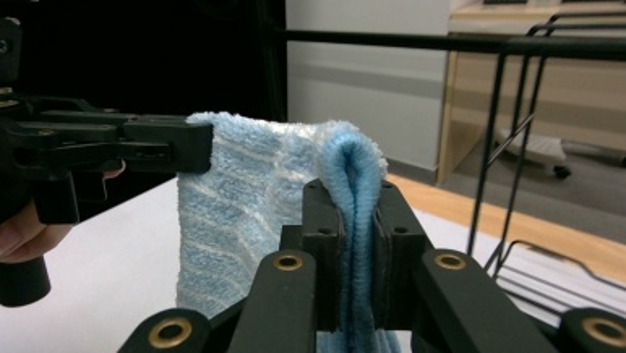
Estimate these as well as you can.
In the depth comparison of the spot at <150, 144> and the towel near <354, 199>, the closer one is the towel near <354, 199>.
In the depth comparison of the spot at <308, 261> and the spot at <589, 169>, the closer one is the spot at <308, 261>.
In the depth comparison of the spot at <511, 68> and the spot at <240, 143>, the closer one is the spot at <240, 143>.
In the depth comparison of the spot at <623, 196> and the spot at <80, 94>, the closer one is the spot at <80, 94>.
